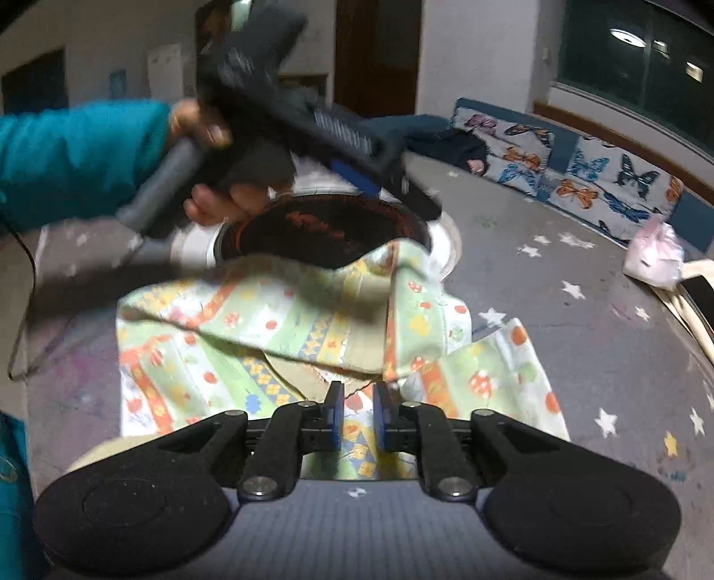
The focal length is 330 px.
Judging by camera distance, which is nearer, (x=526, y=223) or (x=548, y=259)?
(x=548, y=259)

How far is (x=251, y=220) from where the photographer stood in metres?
0.378

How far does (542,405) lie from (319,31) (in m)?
3.155

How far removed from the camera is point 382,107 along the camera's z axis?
7.604 feet

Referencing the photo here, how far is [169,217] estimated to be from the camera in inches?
7.82

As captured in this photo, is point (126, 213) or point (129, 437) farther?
point (126, 213)

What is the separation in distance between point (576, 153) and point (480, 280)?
1.590m

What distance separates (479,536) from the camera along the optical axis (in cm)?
4.1

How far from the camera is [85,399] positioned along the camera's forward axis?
0.573 feet

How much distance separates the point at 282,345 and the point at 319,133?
0.426ft

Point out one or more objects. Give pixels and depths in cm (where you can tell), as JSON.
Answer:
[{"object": "teal sleeve", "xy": [76, 161]}, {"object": "round black cooktop", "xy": [321, 228], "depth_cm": 36.4}, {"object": "grey star-print table", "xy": [603, 366], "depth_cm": 21.5}, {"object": "patterned cloth", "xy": [313, 321], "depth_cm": 22.8}]

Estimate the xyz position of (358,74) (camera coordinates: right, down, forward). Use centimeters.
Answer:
(1.8, -200.1, 232.4)

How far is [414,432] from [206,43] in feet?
17.271

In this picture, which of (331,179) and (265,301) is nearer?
(265,301)

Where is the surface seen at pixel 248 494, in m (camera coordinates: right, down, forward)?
(-0.020, 0.035, 0.053)

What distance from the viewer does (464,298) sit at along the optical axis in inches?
10.73

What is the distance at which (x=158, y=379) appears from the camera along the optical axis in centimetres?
17.8

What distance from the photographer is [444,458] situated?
0.066 metres
